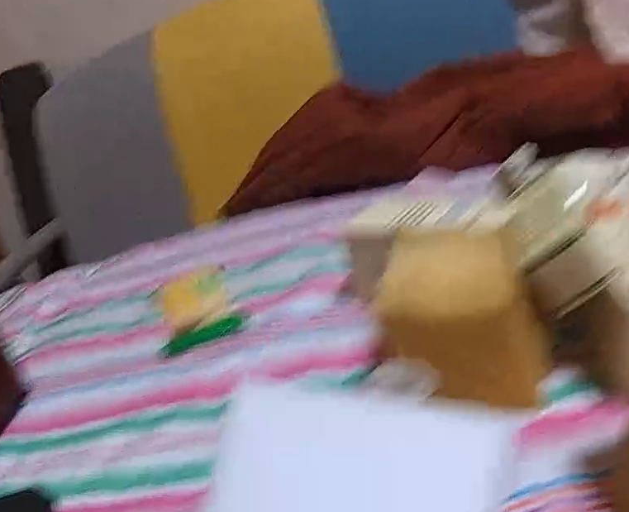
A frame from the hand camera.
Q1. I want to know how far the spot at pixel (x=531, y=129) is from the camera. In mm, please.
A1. 480 millimetres

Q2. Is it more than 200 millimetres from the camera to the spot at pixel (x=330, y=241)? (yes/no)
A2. yes

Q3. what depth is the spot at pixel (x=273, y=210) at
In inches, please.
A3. 21.4 inches

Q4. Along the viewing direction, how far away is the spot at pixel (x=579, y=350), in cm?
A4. 21.9 centimetres

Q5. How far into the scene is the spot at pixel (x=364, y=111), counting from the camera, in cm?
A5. 54.3 centimetres

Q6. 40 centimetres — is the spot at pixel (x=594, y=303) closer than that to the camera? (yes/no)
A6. yes

